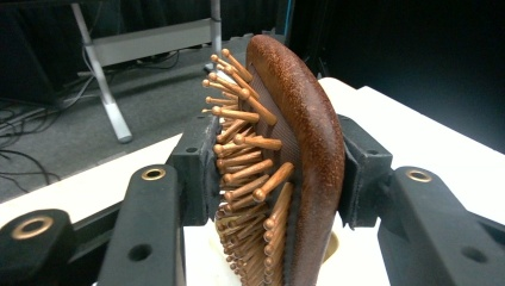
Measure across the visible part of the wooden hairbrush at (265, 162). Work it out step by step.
Physical size ≈ 4.3 cm
Edges: (218, 167), (344, 154)
Size in pixels = √((344 - 218)² + (167 - 154)²) = 127 px
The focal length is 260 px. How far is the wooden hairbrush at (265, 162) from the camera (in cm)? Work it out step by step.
Distance from the camera = focal length · physical size / size in pixels = 260 · 4.3 / 127 = 8.8 cm
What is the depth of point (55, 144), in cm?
132.8
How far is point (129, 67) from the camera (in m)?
1.854
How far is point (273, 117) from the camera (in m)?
0.090
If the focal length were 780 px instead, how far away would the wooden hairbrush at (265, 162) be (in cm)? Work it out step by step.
Distance from the camera = focal length · physical size / size in pixels = 780 · 4.3 / 127 = 26.4 cm
